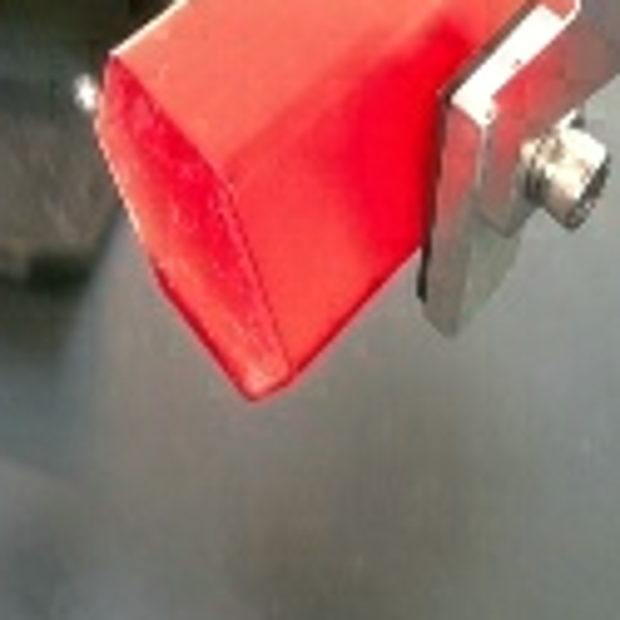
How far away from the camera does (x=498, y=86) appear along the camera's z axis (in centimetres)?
10.0

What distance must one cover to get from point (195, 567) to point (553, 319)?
0.125m

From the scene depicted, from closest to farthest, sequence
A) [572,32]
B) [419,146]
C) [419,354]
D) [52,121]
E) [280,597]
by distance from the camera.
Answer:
[572,32] < [419,146] < [280,597] < [419,354] < [52,121]

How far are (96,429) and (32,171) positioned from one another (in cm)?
7.9

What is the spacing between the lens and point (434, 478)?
22.3cm

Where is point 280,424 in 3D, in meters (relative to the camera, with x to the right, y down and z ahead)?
(-0.009, 0.026, 0.232)

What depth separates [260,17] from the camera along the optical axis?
0.372 feet

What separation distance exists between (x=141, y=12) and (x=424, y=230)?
0.185 m

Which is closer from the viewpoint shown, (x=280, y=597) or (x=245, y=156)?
(x=245, y=156)

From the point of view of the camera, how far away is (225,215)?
0.105 metres

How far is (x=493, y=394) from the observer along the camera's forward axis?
235 mm

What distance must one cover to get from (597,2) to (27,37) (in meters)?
0.253

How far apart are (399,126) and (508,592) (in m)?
0.128

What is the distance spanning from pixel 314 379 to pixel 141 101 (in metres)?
0.135

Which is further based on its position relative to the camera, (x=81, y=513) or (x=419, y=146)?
(x=81, y=513)

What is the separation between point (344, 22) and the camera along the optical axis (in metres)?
0.111

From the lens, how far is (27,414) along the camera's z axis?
234 mm

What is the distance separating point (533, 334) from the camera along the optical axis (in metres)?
0.244

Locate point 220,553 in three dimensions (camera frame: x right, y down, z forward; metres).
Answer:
(-0.025, 0.051, 0.214)

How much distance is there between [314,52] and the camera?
0.109m

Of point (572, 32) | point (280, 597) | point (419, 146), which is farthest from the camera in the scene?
point (280, 597)

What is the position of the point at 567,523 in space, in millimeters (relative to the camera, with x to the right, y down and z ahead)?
(73, 45, 217)

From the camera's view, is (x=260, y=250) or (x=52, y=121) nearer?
(x=260, y=250)
